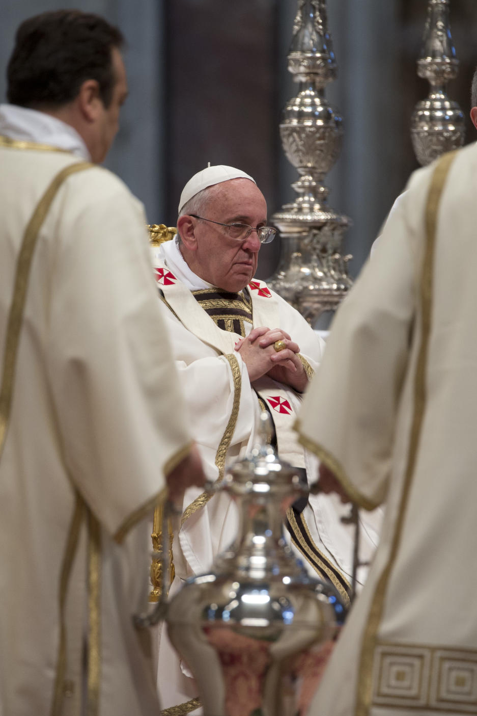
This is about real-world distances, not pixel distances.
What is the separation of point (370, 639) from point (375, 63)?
14.1 m

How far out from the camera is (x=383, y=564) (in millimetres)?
5160

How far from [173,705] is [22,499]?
10.1 ft

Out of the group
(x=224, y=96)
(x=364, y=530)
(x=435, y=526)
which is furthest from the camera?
(x=224, y=96)

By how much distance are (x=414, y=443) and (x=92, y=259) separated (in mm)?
820

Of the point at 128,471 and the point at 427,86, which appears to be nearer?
the point at 128,471

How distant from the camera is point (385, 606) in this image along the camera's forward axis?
5.11 meters

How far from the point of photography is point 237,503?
5.78 metres

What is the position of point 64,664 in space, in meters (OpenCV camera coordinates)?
(-0.39, 0.70, 5.43)

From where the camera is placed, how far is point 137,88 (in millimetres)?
18486

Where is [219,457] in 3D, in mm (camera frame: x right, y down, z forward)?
(-68, 361, 8687)

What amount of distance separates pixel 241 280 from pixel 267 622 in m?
4.02

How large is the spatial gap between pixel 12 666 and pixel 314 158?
745 cm

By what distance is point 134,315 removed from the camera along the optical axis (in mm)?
5320

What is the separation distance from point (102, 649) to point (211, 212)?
402 centimetres

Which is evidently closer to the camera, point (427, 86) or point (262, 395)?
point (262, 395)

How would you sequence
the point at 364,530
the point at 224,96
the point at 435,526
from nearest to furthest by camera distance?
1. the point at 435,526
2. the point at 364,530
3. the point at 224,96

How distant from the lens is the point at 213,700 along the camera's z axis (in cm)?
566

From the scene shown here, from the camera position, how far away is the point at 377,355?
17.3 feet

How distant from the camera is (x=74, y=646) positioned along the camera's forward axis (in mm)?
5479

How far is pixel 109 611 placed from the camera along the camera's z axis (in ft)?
18.2

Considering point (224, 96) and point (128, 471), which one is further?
point (224, 96)

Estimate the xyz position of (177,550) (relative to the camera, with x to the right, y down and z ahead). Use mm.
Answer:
(-217, 684, 8491)
